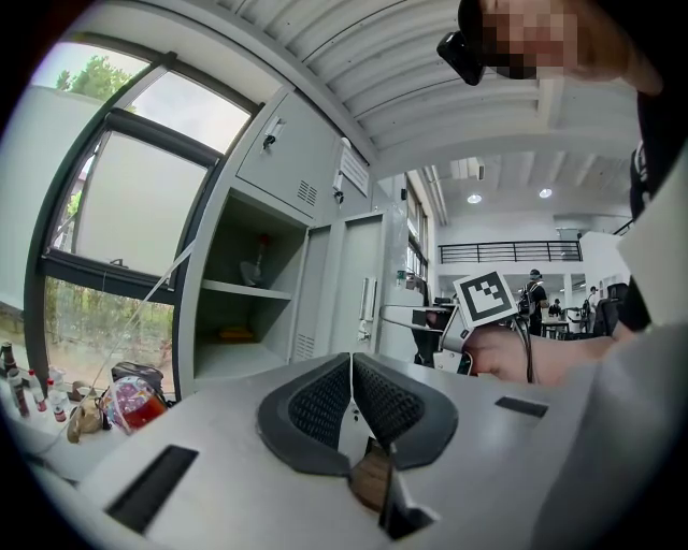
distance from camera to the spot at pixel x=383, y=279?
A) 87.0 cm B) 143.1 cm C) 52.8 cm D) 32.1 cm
D) 32.1 cm
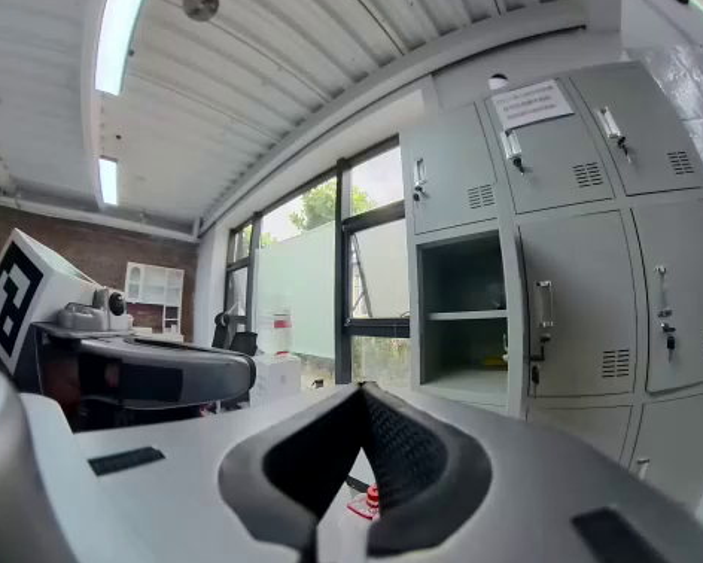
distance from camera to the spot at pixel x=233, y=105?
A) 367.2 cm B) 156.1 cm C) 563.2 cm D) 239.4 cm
B) 156.1 cm
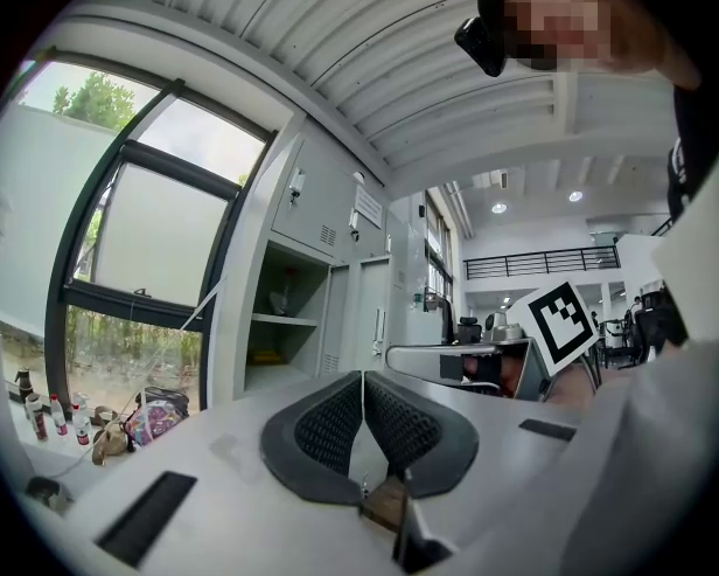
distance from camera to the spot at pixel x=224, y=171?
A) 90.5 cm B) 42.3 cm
A) 90.5 cm
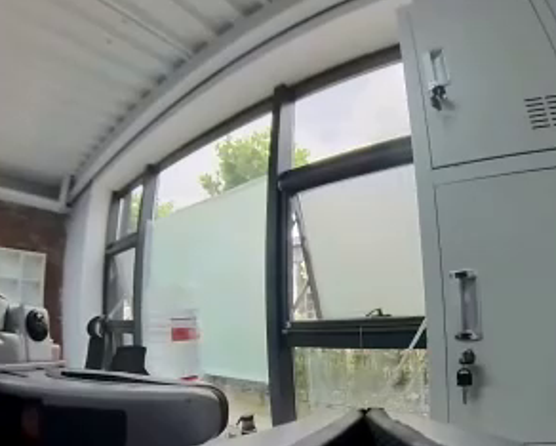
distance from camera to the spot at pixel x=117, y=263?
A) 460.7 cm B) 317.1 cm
B) 317.1 cm
